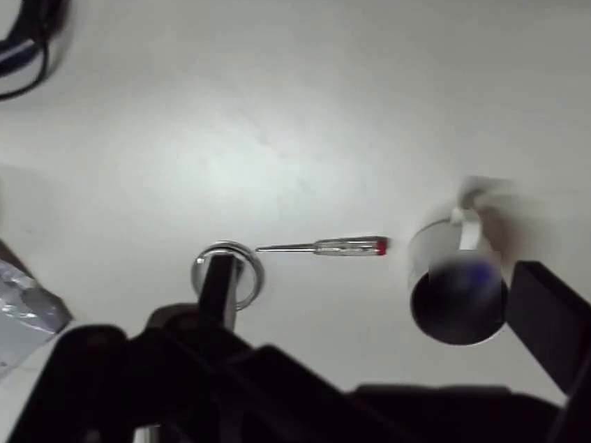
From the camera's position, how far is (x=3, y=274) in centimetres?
62.8

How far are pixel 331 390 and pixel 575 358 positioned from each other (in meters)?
0.076

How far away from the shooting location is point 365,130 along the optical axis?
501mm

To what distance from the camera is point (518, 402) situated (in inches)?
3.77

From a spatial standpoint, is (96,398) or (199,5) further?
(199,5)

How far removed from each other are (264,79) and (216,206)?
0.479 ft

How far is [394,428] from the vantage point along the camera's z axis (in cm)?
7.7

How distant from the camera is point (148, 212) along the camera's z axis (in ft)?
1.867

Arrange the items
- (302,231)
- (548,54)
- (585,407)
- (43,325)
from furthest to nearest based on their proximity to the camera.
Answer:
(43,325) → (302,231) → (548,54) → (585,407)

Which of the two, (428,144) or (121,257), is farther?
(121,257)

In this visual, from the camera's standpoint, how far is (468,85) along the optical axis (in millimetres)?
473

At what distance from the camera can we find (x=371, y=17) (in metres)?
0.467

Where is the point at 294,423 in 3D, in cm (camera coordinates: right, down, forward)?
(0.0, 3.2, 8.0)

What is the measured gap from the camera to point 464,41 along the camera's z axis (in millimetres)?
462

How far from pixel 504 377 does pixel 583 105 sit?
0.957 feet

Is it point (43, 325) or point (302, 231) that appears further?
point (43, 325)

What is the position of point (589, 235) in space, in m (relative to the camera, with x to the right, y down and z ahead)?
(0.282, 0.013, 0.502)

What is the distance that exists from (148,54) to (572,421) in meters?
0.512

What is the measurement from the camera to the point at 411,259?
50.5 centimetres

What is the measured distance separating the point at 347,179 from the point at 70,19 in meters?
0.326

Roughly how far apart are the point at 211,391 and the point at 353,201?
1.437 feet

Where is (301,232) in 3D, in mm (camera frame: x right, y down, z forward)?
(6, 12, 548)

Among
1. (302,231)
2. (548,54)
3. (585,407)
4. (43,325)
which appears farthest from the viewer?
(43,325)
